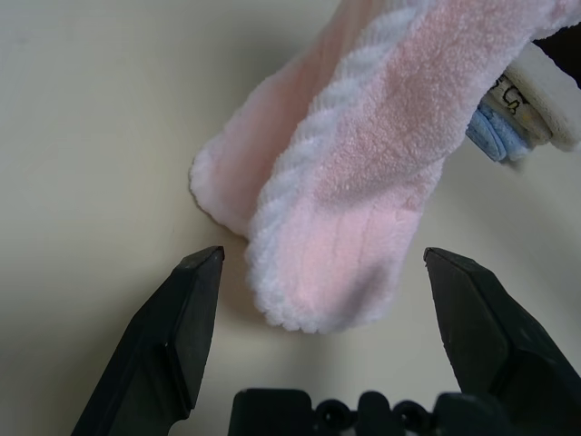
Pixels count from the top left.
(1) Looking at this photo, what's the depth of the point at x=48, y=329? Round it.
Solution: 5 inches
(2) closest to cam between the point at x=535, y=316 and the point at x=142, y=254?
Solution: the point at x=142, y=254
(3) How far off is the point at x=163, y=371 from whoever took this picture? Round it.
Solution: 3 inches
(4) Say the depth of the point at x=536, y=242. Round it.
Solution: 13 inches
